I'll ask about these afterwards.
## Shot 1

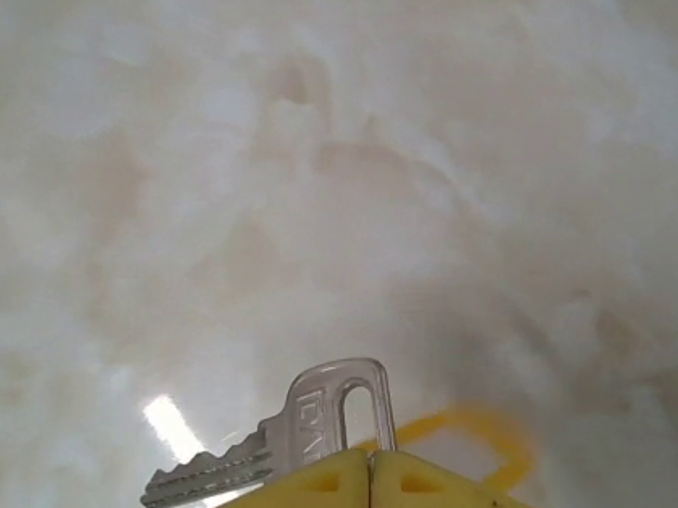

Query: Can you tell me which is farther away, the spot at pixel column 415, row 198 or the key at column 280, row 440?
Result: spot at pixel column 415, row 198
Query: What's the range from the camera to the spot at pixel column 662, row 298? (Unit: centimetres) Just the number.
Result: 13.2
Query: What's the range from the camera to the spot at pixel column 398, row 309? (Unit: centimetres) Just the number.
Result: 14.7
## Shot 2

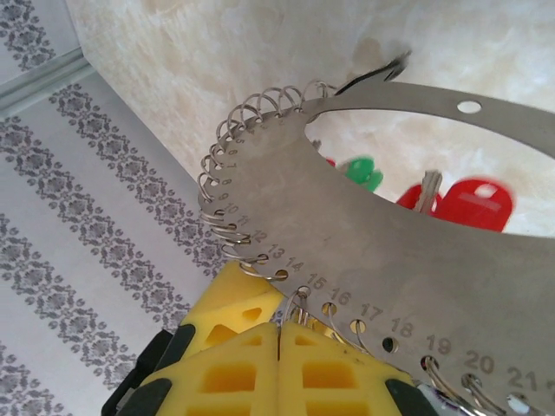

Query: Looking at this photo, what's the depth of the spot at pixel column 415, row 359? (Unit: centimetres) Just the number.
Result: 9.4
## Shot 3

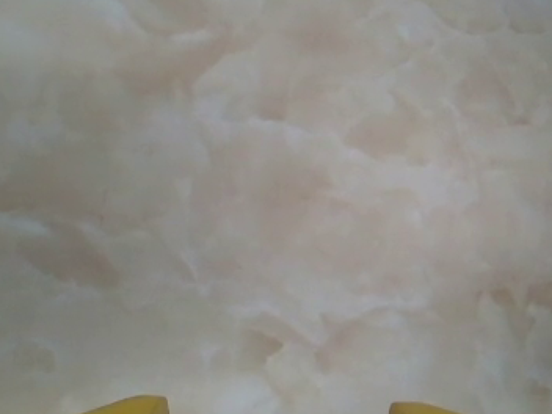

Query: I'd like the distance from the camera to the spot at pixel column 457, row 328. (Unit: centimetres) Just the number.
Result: 22.2
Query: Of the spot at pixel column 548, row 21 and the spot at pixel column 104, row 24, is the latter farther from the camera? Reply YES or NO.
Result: NO.
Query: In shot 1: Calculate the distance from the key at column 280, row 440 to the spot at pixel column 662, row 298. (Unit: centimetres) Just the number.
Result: 8.5
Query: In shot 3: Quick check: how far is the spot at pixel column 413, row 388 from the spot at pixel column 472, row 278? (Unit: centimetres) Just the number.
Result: 4.8
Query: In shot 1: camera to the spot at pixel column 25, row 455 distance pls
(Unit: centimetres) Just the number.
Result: 16.7
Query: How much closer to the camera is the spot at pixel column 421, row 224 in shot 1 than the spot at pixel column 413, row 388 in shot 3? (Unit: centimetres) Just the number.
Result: 6.4
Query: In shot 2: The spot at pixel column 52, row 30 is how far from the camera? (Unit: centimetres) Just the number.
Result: 62.7
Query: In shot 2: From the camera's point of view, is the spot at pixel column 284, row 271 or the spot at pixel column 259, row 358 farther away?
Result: spot at pixel column 284, row 271
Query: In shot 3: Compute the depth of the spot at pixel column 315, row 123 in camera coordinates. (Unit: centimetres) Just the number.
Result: 22.5
